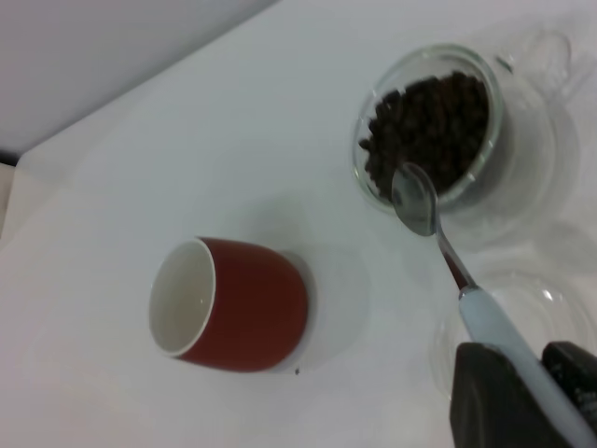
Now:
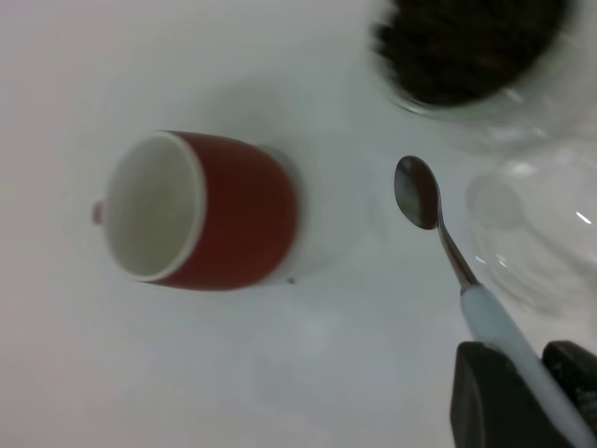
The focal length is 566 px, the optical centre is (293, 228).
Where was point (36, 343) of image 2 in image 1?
[103, 393]
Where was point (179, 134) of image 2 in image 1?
[209, 239]
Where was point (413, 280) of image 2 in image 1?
[388, 383]
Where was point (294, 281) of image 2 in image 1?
[300, 371]
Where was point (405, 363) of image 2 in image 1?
out of view
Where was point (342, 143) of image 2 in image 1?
[348, 256]
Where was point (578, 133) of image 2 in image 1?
[527, 273]
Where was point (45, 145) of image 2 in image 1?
[137, 228]
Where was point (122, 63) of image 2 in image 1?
[201, 170]
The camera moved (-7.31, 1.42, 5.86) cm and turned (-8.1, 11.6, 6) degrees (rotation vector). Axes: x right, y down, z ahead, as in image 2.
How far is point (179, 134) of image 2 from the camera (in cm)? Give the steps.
Same point in image 1: (209, 239)
Lens distortion: small
With the camera's turn undone = (209, 239) rotated by (8.1, -11.6, -6) degrees = (83, 173)
Parallax in x = 83 - 179 = -96 px
Pixels from centre = 83 - 293 = -210 px
Depth = (focal length × move right - pixels from centre × move ahead) / parallax = (566 × (-7.31) - (-210) × 5.86) / (-96) = (-4137.46 - (-1230.6)) / (-96) = -2906.86 / (-96) = 30.3 cm
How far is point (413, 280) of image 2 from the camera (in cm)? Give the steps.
Same point in image 1: (388, 383)
Lens distortion: small
With the camera's turn undone = (388, 383) rotated by (8.1, -11.6, -6) degrees = (282, 294)
Parallax in x = 282 - 413 = -131 px
Pixels from centre = 282 - 293 = -11 px
Depth = (focal length × move right - pixels from centre × move ahead) / parallax = (566 × (-7.31) - (-11) × 5.86) / (-131) = (-4137.46 - (-64.46)) / (-131) = -4073 / (-131) = 31.1 cm
